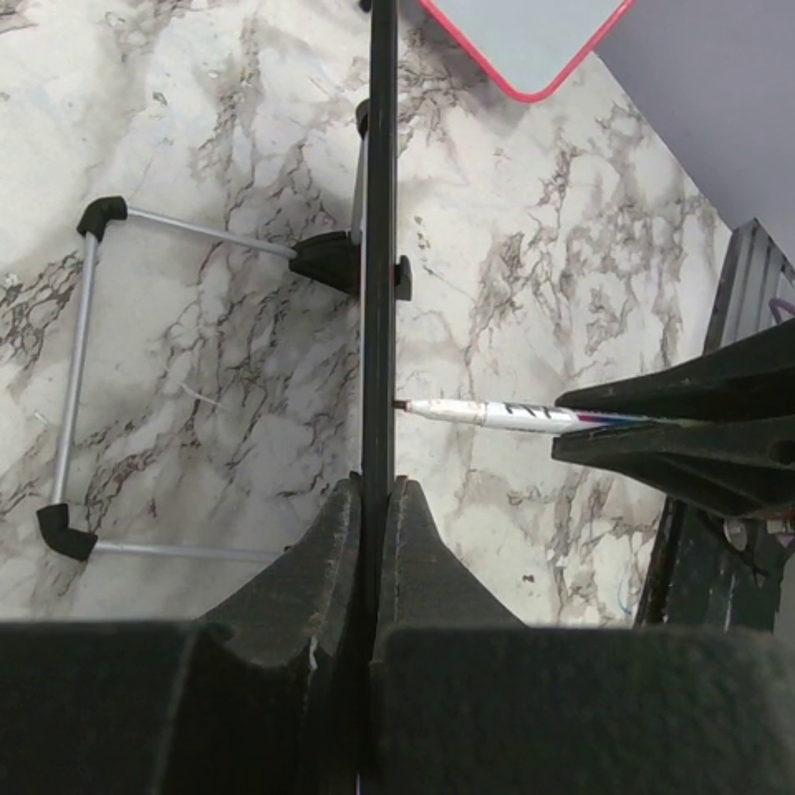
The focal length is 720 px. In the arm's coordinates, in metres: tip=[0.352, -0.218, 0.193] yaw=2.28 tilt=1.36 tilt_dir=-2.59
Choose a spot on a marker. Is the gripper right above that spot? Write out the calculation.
Marker: pixel (507, 418)
Where the gripper would land: (132, 612)
Offset right in the picture ≈ 0.089 m
Offset up in the picture ≈ 0.061 m
Picture right, in the arm's axes = (cos(yaw), sin(yaw)) = (cos(2.28), sin(2.28)) = (-0.651, 0.759)
Picture up, in the arm's axes = (-sin(yaw), cos(yaw)) = (-0.759, -0.651)
Move = offset right · picture right + offset up · picture up = 0.089 · (-0.651, 0.759) + 0.061 · (-0.759, -0.651) = (-0.104, 0.028) m
New position = tip + move = (0.352, -0.218) + (-0.104, 0.028) = (0.248, -0.190) m
Length of the move = √((-0.104)² + 0.028²) = 0.108 m
Lined up (within 0.02 m)? 0.108 ≥ 0.02, so no
